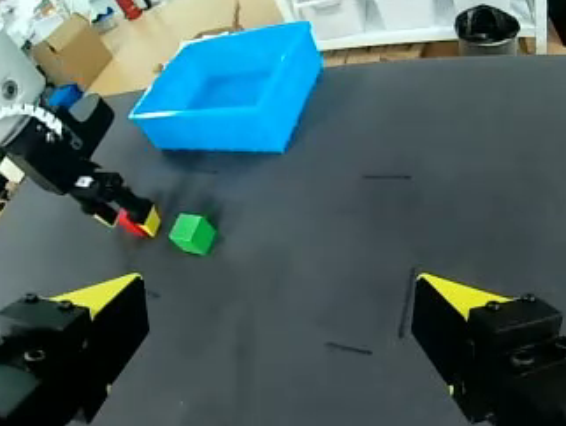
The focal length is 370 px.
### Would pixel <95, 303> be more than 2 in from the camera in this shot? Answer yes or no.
Yes

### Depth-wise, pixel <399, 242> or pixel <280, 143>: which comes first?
Pixel <399, 242> is nearer the lens.

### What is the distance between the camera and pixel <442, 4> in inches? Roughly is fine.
Approximately 49 in.

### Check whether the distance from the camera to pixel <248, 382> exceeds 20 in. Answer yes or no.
No

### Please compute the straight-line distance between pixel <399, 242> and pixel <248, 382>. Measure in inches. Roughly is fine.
approx 7 in

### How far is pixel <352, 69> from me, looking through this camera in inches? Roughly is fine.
Estimated at 18 in.

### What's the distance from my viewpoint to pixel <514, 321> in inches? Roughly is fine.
Its depth is about 3 in.

